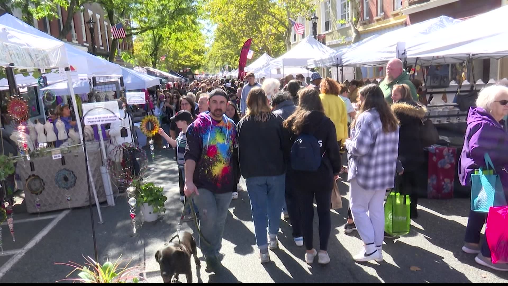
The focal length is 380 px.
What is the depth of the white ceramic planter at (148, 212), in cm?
534.8
